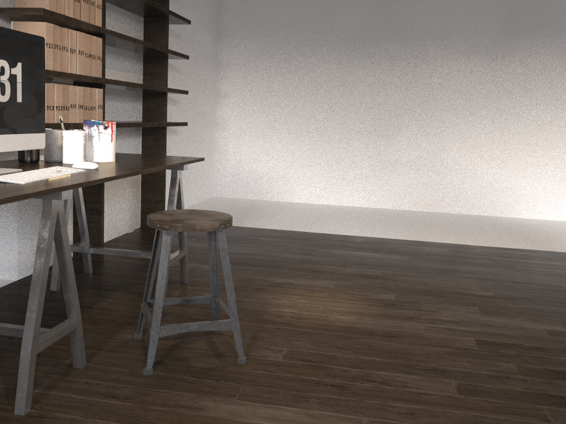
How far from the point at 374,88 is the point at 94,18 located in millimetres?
3372

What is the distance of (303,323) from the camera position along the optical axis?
8.32 ft

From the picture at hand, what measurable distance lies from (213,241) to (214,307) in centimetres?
29

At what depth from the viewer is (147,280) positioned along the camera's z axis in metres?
2.23

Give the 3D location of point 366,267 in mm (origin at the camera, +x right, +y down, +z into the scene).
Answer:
(514, 338, 3545)

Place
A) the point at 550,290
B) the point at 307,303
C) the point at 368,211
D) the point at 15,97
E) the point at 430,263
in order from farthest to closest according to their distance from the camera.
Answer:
the point at 368,211, the point at 430,263, the point at 550,290, the point at 307,303, the point at 15,97

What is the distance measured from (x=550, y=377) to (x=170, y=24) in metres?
3.87

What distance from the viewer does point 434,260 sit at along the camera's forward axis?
3.79m

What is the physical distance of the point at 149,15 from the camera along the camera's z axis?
4.07 m

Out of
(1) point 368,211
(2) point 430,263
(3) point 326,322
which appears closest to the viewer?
(3) point 326,322

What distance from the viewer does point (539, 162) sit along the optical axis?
18.3 feet

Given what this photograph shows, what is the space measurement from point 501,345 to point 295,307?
92 cm

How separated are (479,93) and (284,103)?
1.96m

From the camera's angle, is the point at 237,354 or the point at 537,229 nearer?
the point at 237,354

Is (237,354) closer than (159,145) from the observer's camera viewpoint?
Yes

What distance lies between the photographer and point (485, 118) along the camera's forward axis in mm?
5617

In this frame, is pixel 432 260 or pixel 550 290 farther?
pixel 432 260

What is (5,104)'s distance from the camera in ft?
6.73

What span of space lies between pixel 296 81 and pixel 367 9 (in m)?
1.01

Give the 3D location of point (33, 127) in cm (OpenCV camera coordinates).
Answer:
(-98, -33, 223)

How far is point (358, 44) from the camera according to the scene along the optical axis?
18.8 ft

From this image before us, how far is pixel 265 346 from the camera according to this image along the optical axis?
2277 millimetres

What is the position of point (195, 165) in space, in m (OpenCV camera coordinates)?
(-0.86, -0.46, 5.61)
